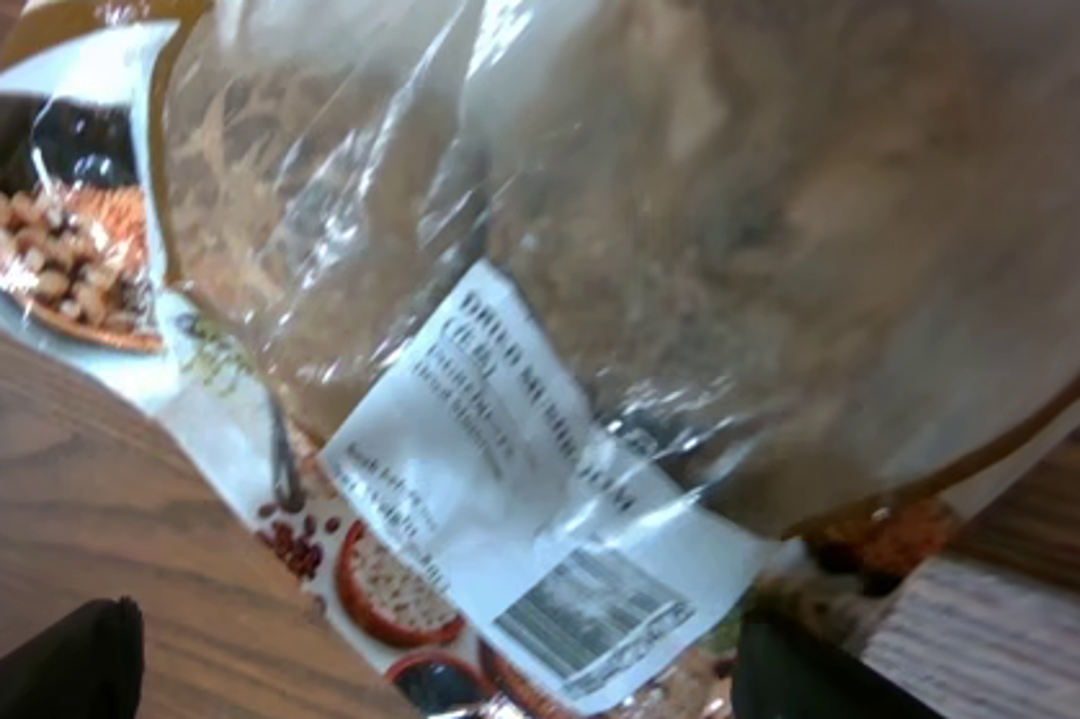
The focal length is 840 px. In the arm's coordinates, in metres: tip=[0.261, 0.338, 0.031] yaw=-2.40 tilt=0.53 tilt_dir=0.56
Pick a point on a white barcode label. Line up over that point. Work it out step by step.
White barcode label: at (483, 472)
Spot straight below the gripper: (481, 602)
Gap right in the image ≈ -0.001 m
Gap up in the image ≈ 0.017 m
Image right, in the arm's axes = (cos(yaw), sin(yaw)) = (cos(-2.40), sin(-2.40)) = (-0.737, -0.675)
Image up, in the arm's axes = (-sin(yaw), cos(yaw)) = (0.675, -0.737)
Move = gap right · image right + gap up · image up = -0.001 · (-0.737, -0.675) + 0.017 · (0.675, -0.737) = (0.012, -0.012) m
Target = tip + move = (0.261, 0.338) + (0.012, -0.012) = (0.273, 0.326) m
Distance to move = √(0.012² + (-0.012)²) = 0.017 m
Lined up to begin with (within 0.02 m)? 0.017 < 0.02, so yes
